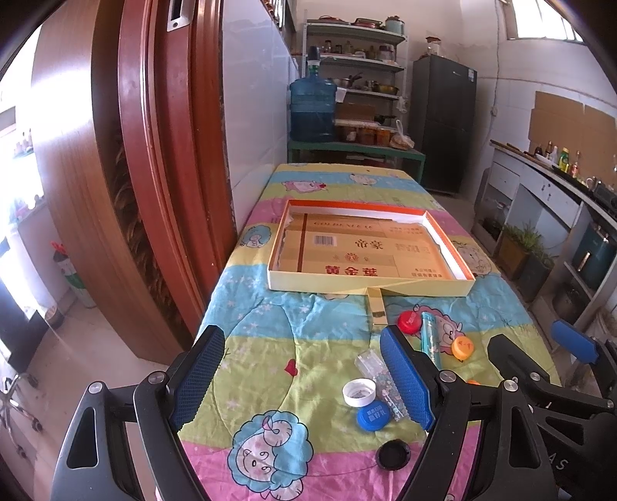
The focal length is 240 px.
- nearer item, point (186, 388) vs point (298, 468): point (186, 388)
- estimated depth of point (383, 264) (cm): 35.7
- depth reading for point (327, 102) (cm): 109.8
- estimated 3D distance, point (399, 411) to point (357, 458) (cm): 5.8
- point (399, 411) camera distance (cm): 17.3
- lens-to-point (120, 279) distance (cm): 44.8
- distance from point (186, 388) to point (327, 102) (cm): 140.6
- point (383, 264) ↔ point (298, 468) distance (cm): 30.1
